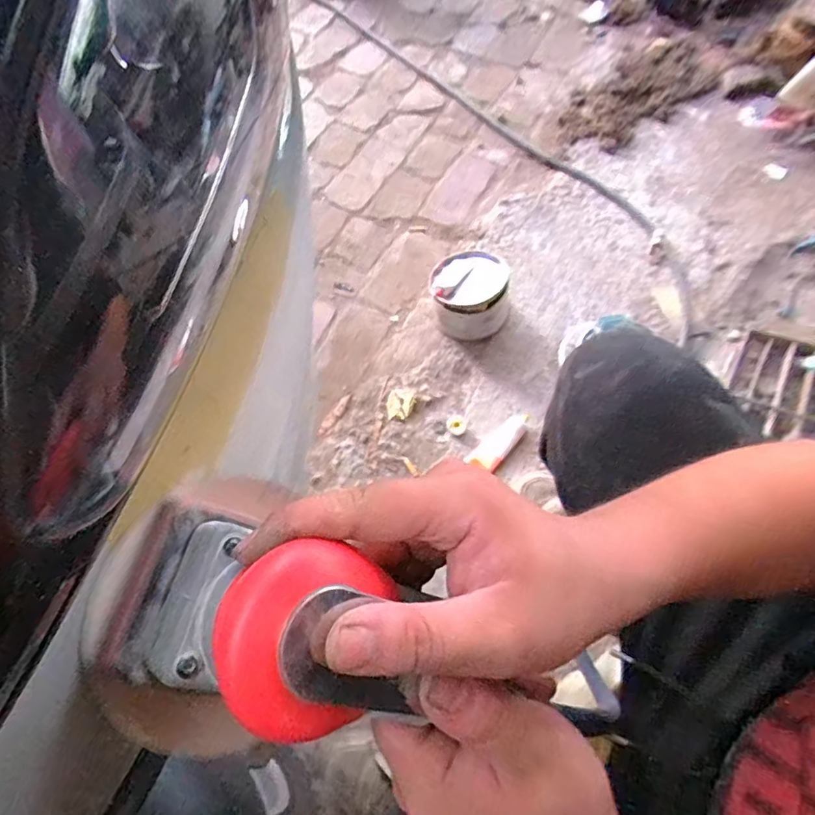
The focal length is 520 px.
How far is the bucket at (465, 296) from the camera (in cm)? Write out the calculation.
Endpoints: (469, 250), (469, 341)
Real size ~ 18.2 cm
Size in the image = 341 - 250 = 91 px
Depth = focal length * real size / size in the image = 520 * 18.2 / 91 = 104.0 cm
